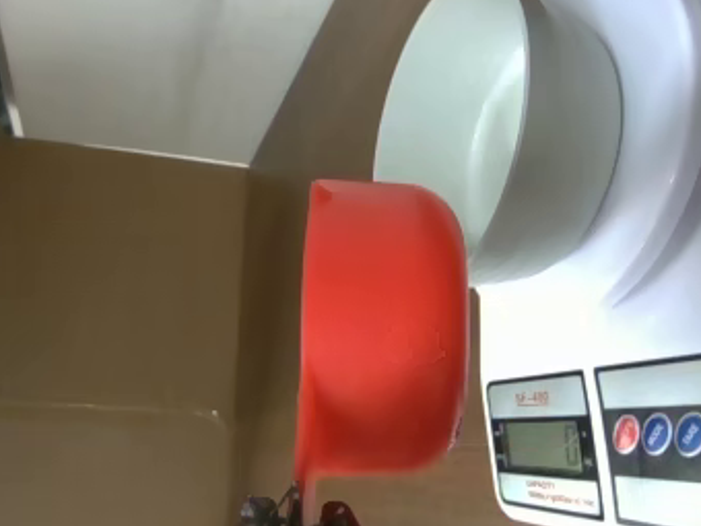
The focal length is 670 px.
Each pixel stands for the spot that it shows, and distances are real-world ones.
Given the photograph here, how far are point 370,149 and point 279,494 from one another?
15.13 inches

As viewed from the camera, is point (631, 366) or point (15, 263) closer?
point (631, 366)

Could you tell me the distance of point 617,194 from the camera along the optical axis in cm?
22.8

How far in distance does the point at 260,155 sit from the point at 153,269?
0.24 m

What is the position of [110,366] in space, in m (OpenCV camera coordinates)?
(-0.353, 0.151, 0.956)

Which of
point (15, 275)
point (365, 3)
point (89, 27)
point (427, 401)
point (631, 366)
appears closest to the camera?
point (427, 401)

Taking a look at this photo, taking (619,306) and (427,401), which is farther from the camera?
(619,306)

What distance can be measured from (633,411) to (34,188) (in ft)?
3.19

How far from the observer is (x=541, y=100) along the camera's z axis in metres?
0.20

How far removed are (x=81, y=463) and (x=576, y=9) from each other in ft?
2.89

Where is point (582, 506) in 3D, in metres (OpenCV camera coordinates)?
(0.089, 0.094, 0.258)

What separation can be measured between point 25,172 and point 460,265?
3.404 ft

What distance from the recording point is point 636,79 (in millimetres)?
228

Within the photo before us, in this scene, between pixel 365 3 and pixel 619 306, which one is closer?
pixel 619 306

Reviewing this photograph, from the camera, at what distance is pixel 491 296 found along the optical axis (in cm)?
31.2

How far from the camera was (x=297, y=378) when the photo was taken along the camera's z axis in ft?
2.30

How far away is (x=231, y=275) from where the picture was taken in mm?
1051

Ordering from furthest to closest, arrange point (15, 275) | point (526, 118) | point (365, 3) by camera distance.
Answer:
point (15, 275), point (365, 3), point (526, 118)

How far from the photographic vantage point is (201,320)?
101.6cm

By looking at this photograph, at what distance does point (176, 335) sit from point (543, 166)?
86.5cm

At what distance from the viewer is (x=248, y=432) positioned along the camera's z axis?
889 millimetres

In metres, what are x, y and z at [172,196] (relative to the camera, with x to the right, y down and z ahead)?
(-0.287, -0.105, 1.061)

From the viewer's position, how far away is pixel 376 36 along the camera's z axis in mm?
597
